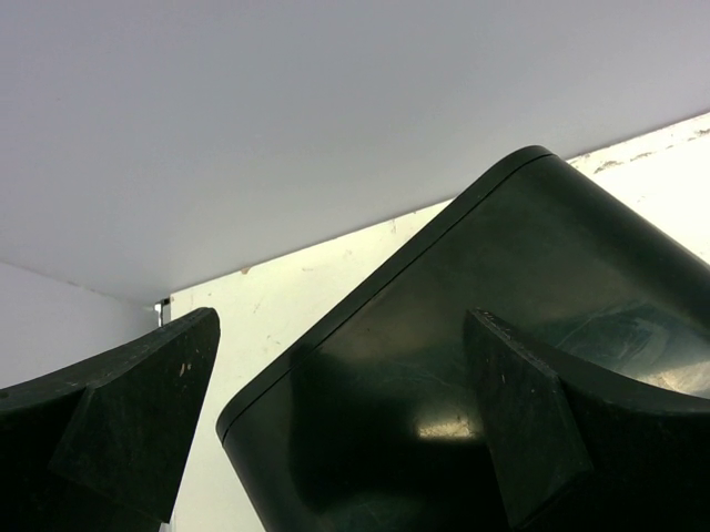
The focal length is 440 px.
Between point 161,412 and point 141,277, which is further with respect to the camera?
point 141,277

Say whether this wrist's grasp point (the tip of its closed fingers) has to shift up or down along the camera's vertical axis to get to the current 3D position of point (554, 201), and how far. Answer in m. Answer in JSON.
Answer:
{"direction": "up", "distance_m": 0.042}

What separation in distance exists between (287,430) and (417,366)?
0.184 feet

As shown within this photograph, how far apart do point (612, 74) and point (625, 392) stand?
0.266 meters

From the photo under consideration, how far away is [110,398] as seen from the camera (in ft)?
0.284

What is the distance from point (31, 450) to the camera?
66 mm

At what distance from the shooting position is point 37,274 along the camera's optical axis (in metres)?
0.353

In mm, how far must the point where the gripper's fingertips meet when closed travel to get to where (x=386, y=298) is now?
26

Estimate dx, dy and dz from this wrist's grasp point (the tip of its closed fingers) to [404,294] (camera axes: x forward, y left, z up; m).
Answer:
(0.017, -0.023, 0.008)

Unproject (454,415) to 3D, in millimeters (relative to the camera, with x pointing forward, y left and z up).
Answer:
(146, -32, -48)

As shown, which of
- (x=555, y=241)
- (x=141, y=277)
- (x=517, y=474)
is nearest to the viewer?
(x=517, y=474)

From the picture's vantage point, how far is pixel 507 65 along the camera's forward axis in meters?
0.247

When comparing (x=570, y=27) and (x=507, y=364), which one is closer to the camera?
(x=507, y=364)

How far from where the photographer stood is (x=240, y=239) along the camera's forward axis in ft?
1.195

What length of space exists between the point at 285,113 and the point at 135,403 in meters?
0.195

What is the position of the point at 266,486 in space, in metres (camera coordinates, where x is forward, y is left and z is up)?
(0.163, 0.035, -0.081)

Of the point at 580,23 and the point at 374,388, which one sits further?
the point at 580,23

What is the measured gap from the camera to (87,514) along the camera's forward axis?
0.266ft

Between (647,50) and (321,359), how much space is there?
263 millimetres

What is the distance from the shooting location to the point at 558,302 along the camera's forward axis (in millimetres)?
146

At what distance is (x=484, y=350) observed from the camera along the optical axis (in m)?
0.130

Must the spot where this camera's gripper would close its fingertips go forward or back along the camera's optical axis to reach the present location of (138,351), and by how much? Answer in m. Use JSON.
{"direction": "back", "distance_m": 0.047}

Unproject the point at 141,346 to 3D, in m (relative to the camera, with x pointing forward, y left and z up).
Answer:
(0.106, 0.053, -0.018)

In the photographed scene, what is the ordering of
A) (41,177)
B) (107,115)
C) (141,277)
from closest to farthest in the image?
(107,115), (41,177), (141,277)

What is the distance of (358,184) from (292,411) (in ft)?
0.650

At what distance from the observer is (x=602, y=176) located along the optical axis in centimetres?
32.9

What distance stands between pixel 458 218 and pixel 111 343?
1.198 feet
